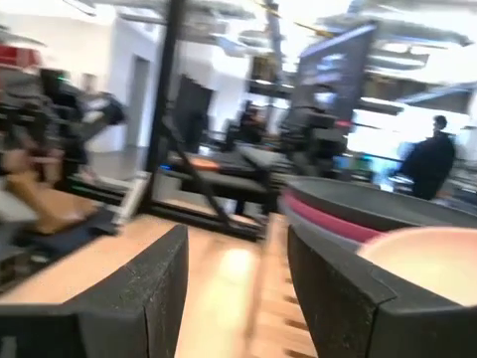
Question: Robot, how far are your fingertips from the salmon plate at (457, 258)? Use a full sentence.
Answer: The Euclidean distance from the gripper fingertips to the salmon plate at (457, 258) is 17.6 centimetres.

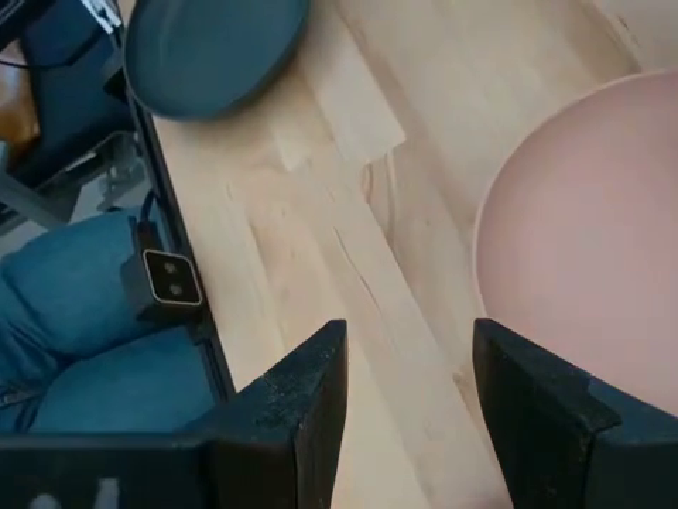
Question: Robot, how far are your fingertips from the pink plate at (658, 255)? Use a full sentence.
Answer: The Euclidean distance from the gripper fingertips to the pink plate at (658, 255) is 19.8 centimetres.

